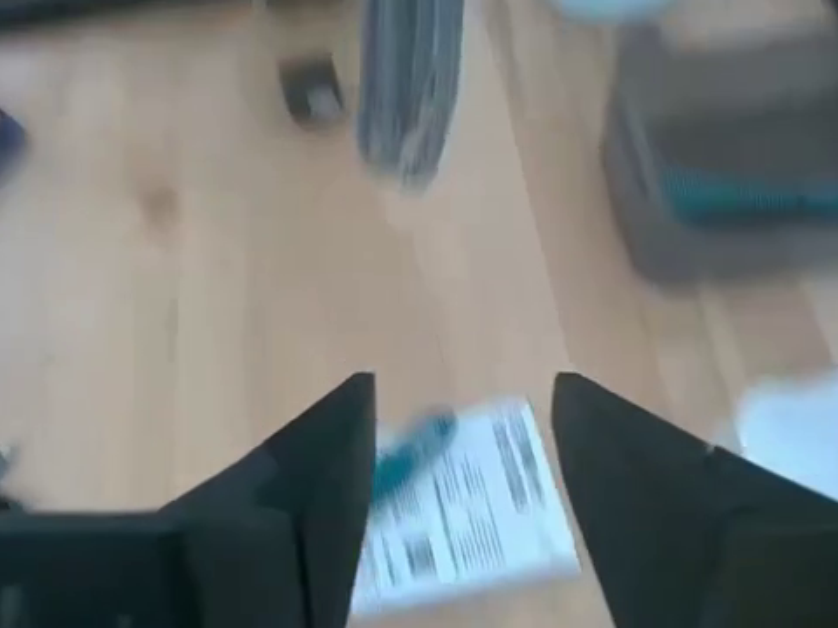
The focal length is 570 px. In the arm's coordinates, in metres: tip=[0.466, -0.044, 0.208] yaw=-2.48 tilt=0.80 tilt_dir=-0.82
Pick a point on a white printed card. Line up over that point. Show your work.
White printed card: pixel (480, 506)
Going straight down, the gripper lands at: (457, 511)
Offset right in the picture ≈ 0.012 m
Offset up in the picture ≈ 0.002 m
Picture right, in the arm's axes = (cos(yaw), sin(yaw)) = (cos(-2.48), sin(-2.48)) = (-0.789, -0.614)
Picture up, in the arm's axes = (-sin(yaw), cos(yaw)) = (0.614, -0.789)
Move = offset right · picture right + offset up · picture up = 0.012 · (-0.789, -0.614) + 0.002 · (0.614, -0.789) = (-0.008, -0.009) m
Target = tip + move = (0.466, -0.044) + (-0.008, -0.009) = (0.458, -0.053) m
Length of the move = √((-0.008)² + (-0.009)²) = 0.012 m
Lined up to begin with (within 0.02 m)? 0.012 < 0.02, so yes
